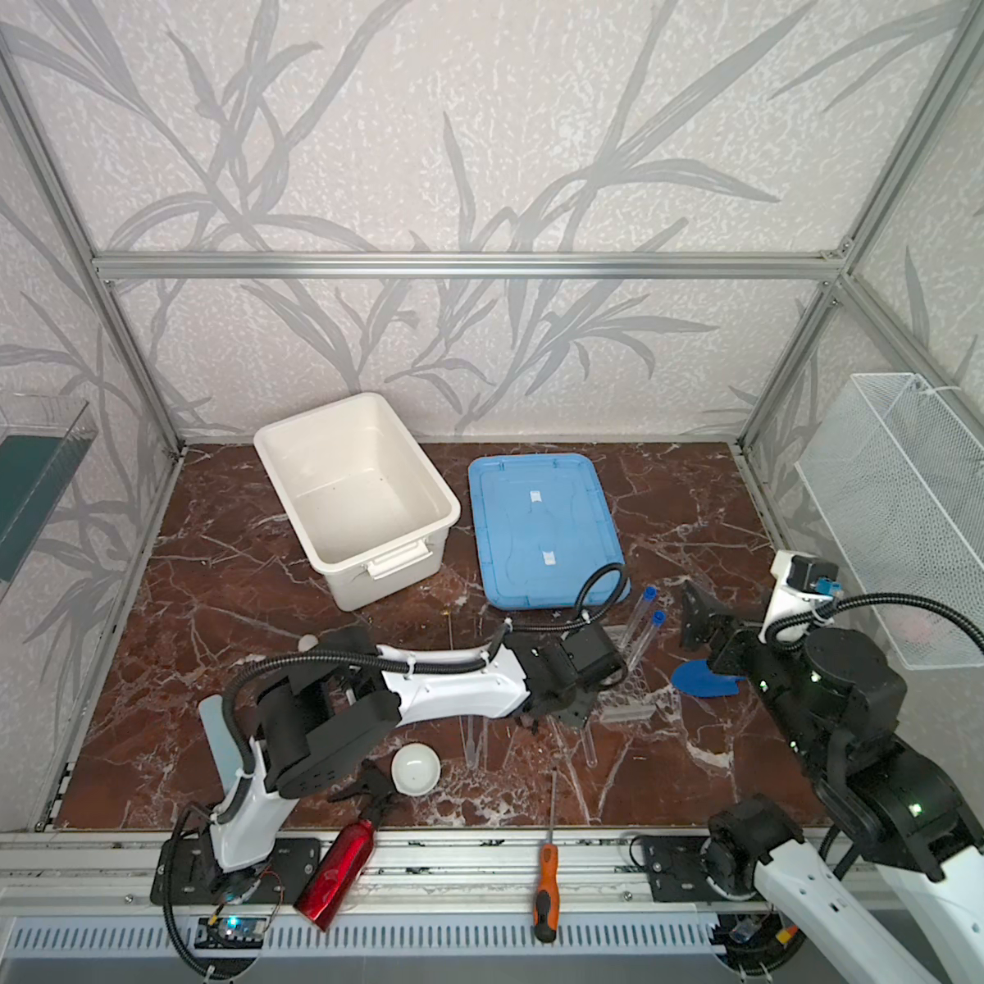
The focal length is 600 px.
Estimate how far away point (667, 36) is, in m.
0.757
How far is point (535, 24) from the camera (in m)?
0.747
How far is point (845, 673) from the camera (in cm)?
46.9
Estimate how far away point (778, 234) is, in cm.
95.6
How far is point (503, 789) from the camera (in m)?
0.817
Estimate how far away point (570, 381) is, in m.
1.182
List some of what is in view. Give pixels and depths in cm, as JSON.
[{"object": "small white bowl", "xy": [415, 767], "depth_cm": 82.5}, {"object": "orange handled screwdriver", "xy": [546, 899], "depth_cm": 71.3}, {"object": "white plastic storage bin", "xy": [375, 513], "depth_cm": 111.8}, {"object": "red spray bottle", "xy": [332, 882], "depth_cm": 70.8}]
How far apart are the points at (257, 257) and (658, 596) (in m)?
0.860
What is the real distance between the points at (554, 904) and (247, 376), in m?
0.978
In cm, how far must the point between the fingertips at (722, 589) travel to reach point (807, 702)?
20.0
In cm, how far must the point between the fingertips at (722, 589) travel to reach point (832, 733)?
21.9
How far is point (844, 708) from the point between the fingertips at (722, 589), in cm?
22.1
